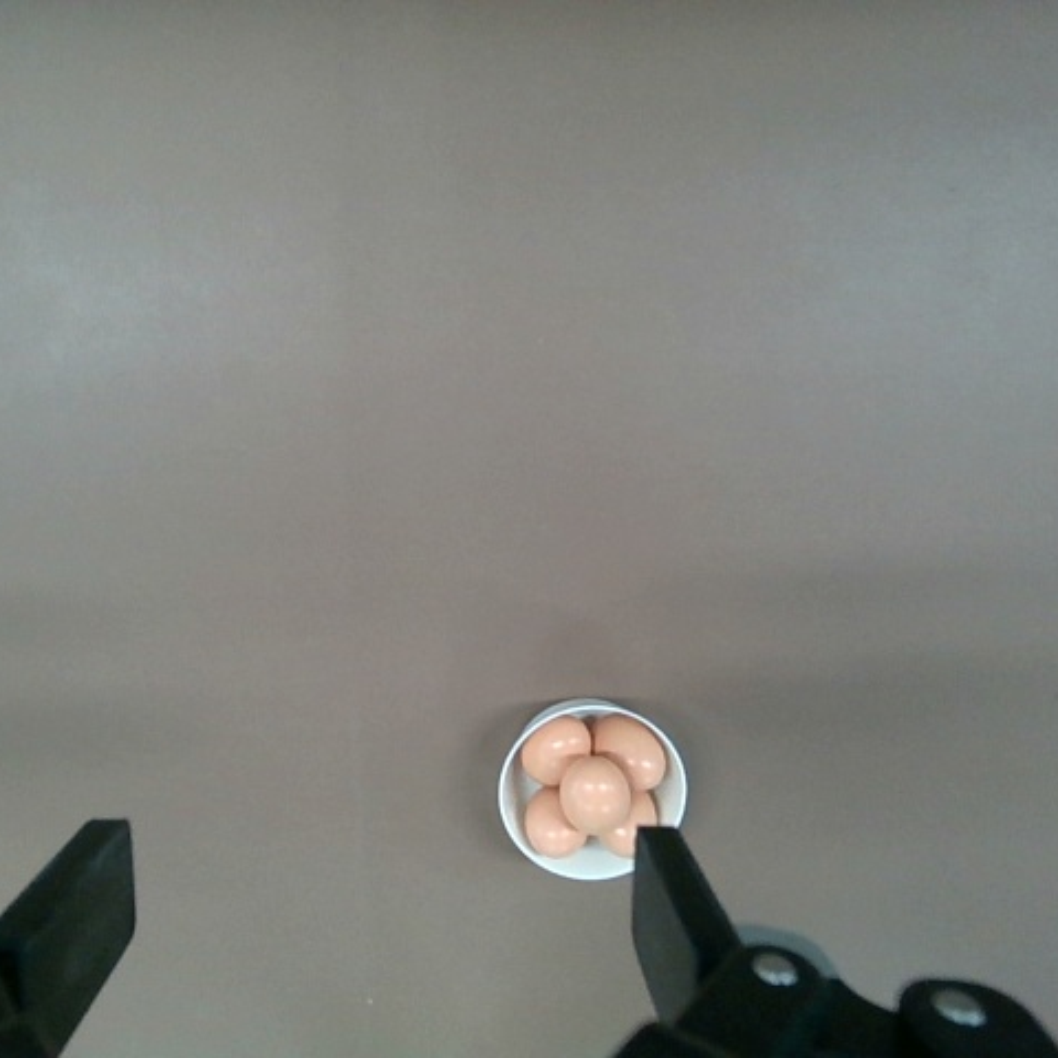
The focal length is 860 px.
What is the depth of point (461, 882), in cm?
59.8
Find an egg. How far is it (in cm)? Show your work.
Pixel: (554, 748)
Edge pixels: (530, 774), (583, 721)
Span in pixels = sqrt((583 - 530)^2 + (774 - 721)^2) = 75 px
True span ≈ 4.8 cm
Depth = focal length * true span / span in pixels = 860 * 4.8 / 75 = 55.0 cm
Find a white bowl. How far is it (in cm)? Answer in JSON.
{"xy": [591, 865], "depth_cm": 54.6}
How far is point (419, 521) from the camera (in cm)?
55.6
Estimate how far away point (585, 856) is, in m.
0.55
